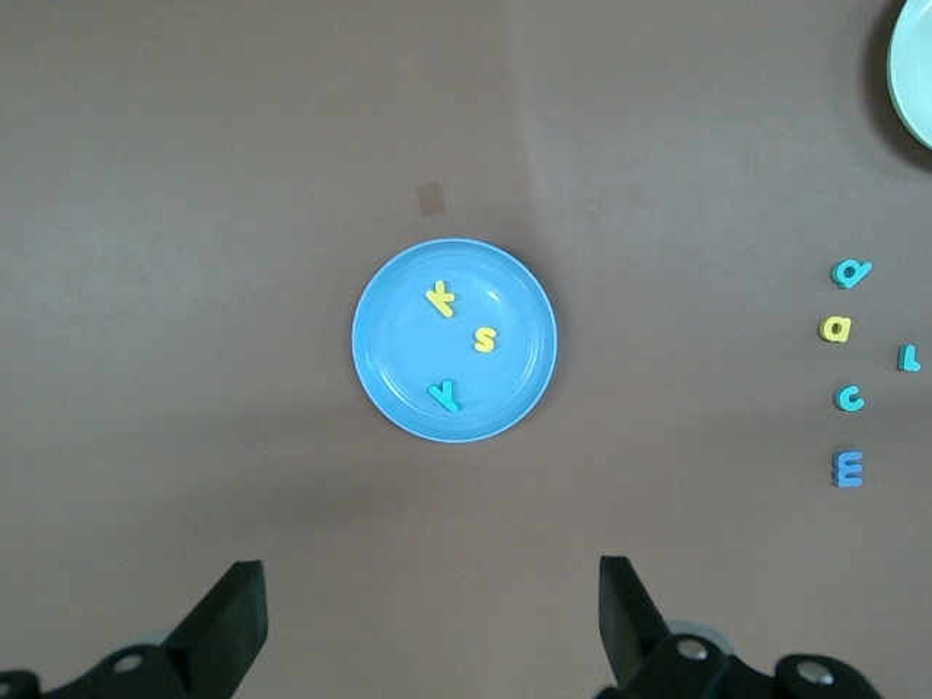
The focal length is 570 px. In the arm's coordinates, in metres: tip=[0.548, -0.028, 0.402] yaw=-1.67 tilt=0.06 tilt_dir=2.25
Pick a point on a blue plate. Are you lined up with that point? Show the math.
Blue plate: at (457, 367)
Spot straight below the gripper: (477, 366)
Gap right in the image ≈ -0.019 m
Gap up in the image ≈ 0.000 m
Image right, in the arm's axes = (cos(yaw), sin(yaw)) = (cos(-1.67), sin(-1.67)) = (-0.099, -0.995)
Image up, in the arm's axes = (-sin(yaw), cos(yaw)) = (0.995, -0.099)
Move = gap right · image right + gap up · image up = -0.019 · (-0.099, -0.995) + 0.000 · (0.995, -0.099) = (0.002, 0.019) m
Goal = tip + move = (0.548, -0.028) + (0.002, 0.019) = (0.550, -0.009) m
Length of the move = √(0.002² + 0.019²) = 0.019 m
Lined up (within 0.02 m)? 0.019 < 0.02, so yes
